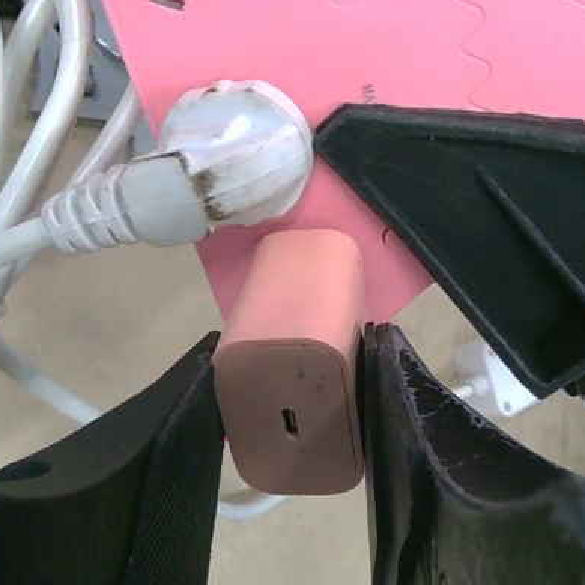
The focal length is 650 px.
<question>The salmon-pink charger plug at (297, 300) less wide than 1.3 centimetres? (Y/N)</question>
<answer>N</answer>
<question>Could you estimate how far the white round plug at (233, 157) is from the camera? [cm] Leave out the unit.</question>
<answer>13.0</answer>
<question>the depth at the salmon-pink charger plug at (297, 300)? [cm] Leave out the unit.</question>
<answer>12.8</answer>
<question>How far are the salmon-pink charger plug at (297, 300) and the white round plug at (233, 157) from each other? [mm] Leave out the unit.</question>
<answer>31</answer>
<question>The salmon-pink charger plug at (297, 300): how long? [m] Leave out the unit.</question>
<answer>0.057</answer>
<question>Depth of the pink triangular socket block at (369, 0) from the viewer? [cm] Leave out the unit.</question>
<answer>13.2</answer>
